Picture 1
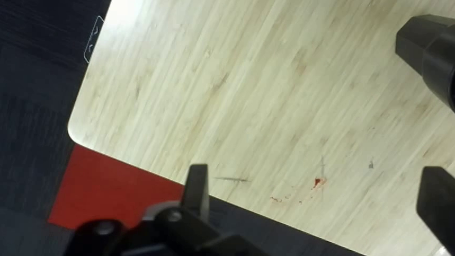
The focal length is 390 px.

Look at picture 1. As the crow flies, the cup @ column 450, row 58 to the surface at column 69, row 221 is 1.581 meters.
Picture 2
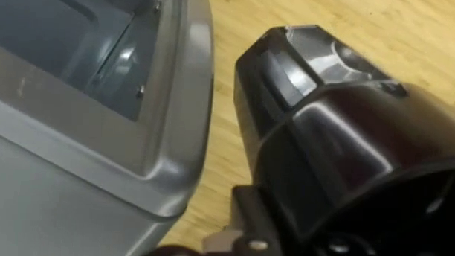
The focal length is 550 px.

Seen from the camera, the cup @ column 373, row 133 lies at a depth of 0.137 meters.
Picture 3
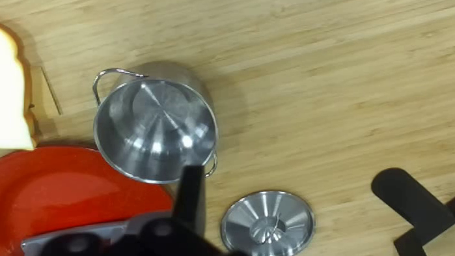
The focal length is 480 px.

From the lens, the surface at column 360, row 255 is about 0.658 meters away.
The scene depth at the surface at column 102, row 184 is 0.574 meters.
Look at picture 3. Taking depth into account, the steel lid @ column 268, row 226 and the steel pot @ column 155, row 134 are 0.196 meters apart.
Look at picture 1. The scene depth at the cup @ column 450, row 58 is 0.292 meters.
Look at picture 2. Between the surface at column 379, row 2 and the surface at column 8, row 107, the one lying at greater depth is the surface at column 379, row 2.
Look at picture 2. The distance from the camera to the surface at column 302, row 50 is 0.192 meters.
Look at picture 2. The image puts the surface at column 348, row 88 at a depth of 0.158 meters.
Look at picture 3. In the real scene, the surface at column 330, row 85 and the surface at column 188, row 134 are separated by 0.165 meters, point to point.
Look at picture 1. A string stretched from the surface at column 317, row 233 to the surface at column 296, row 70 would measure 0.239 meters.
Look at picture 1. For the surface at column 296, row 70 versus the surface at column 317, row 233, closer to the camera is the surface at column 296, row 70.
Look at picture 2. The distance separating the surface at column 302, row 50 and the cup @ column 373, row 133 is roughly 0.062 meters.
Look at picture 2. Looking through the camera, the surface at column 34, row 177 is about 0.172 meters away.
